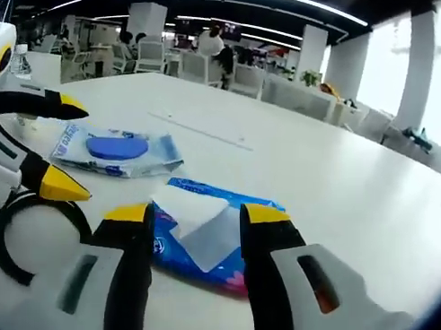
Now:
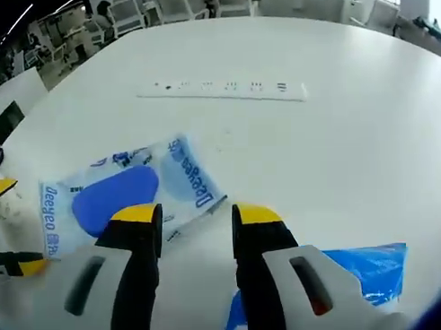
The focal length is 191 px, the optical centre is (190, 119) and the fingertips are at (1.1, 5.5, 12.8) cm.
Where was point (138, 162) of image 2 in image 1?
[139, 138]
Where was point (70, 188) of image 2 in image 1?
[88, 133]
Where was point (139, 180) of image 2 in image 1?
[136, 144]
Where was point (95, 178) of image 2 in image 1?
[107, 135]
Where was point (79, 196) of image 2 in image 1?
[92, 139]
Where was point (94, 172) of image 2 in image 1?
[108, 133]
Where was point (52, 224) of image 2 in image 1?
[67, 142]
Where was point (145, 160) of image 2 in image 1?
[144, 139]
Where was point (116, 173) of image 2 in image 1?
[122, 137]
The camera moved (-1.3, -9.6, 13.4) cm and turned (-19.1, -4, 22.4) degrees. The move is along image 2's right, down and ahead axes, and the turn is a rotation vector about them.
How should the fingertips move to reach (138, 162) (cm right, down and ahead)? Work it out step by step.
Match in image 1: (139, 138)
Lens distortion: small
Corrected for the turn = (139, 138) rotated by (19.1, 4, -22.4) degrees = (151, 91)
Parallax in y = 91 − 162 = -71 px
Pixels from centre = 91 − 119 = -28 px
Depth = (focal length × move down − pixels from centre × move ahead) / parallax = (191 × (-9.6) − (-28) × 13.4) / (-71) = (-1833.6 − (-375.2)) / (-71) = -1458.4 / (-71) = 20.5 cm
Right of the camera ≈ -5.8 cm
Down from the camera ≈ 4.8 cm
Offset = (right, down, depth) − fingertips = (-5.8, 4.8, 20.5) − (1.1, 5.5, 12.8) = (-6.9, -0.7, 7.7) cm
If I closed now, would that point be between the fingertips? no
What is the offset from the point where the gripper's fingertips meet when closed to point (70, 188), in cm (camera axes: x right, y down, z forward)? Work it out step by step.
Match in image 1: (88, 133)
Lens distortion: too large to triangulate
Estimated depth ≈ 19.1 cm
Right of the camera ≈ -14.9 cm
Down from the camera ≈ 8.6 cm
Offset = (right, down, depth) − fingertips = (-14.9, 8.6, 19.1) − (1.1, 5.5, 12.8) = (-16.0, 3.1, 6.3) cm
If I closed now, would that point be between the fingertips? no
